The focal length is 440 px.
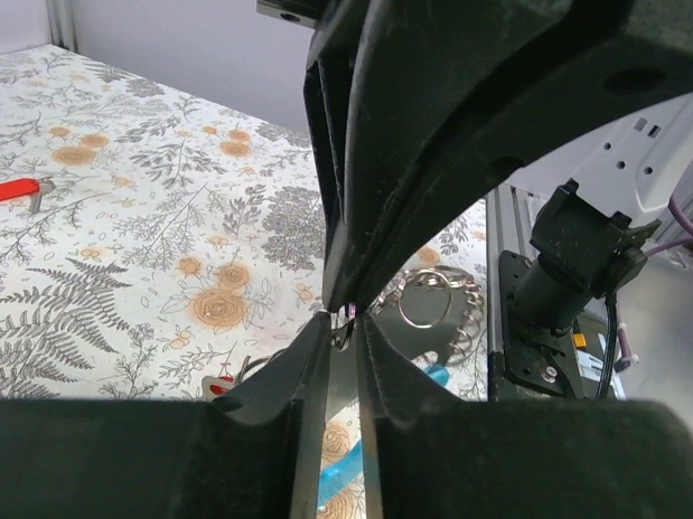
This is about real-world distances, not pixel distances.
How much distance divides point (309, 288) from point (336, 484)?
0.599 feet

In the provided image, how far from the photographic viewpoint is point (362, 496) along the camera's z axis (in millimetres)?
272

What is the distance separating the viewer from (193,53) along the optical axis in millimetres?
694

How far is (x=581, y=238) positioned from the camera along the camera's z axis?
0.354m

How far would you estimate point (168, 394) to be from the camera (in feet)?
0.958

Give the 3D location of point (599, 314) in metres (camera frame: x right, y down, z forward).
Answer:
(0.289, 0.063, 0.489)

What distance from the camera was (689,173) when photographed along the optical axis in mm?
632

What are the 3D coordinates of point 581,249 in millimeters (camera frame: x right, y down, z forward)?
(194, -8, 356)

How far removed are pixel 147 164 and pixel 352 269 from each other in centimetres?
44.2

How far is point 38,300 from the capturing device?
32.2cm

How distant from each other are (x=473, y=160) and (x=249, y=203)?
41.9 centimetres

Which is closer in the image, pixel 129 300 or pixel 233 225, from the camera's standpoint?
pixel 129 300

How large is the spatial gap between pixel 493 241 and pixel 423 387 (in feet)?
1.659

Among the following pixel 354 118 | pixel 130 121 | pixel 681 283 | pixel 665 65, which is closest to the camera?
pixel 665 65

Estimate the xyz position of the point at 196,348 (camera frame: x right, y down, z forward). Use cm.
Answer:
(-11.2, 6.7, 32.6)

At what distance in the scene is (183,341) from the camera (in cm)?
32.7

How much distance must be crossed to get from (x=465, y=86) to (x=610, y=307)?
384 mm

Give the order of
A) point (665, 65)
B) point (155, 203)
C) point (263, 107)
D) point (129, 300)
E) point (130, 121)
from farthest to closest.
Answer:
point (263, 107)
point (130, 121)
point (155, 203)
point (129, 300)
point (665, 65)

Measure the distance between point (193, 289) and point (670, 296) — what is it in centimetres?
58.6

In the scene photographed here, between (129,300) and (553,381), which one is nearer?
(129,300)

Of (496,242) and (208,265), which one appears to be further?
(496,242)

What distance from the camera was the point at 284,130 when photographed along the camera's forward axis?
653mm

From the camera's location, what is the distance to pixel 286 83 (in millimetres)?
684
